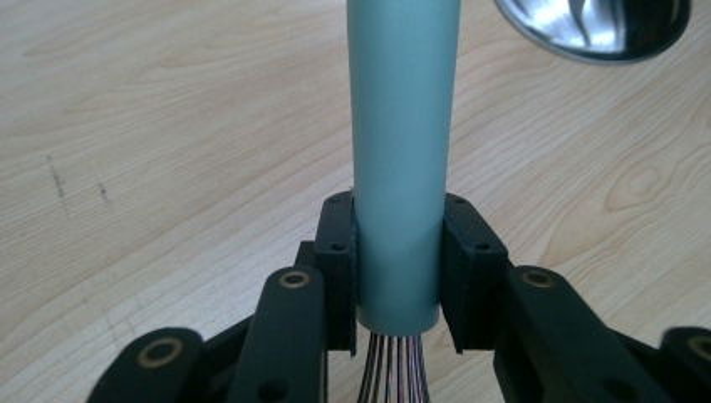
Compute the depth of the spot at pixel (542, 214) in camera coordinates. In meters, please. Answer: 0.21 m
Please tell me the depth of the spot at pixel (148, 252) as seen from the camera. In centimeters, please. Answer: 19 cm
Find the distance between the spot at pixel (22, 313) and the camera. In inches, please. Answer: 7 in
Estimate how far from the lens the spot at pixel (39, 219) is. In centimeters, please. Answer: 20 cm
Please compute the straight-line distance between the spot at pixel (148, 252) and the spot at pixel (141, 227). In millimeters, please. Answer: 15 mm
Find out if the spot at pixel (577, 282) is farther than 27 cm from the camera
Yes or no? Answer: no
